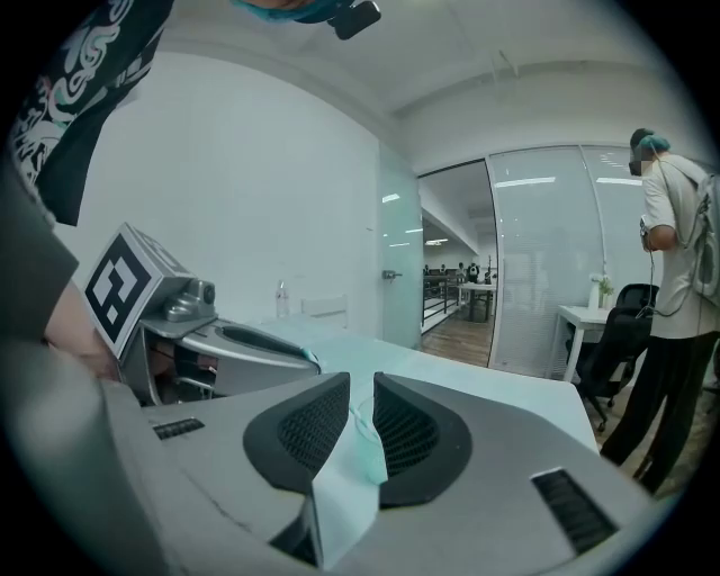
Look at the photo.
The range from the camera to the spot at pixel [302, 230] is 994 millimeters.
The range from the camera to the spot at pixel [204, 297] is 130 millimeters.
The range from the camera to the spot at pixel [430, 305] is 3790 millimeters.
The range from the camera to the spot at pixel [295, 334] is 643 millimeters.
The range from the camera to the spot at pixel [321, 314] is 1109 millimeters.
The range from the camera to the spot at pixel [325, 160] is 1062 millimeters.
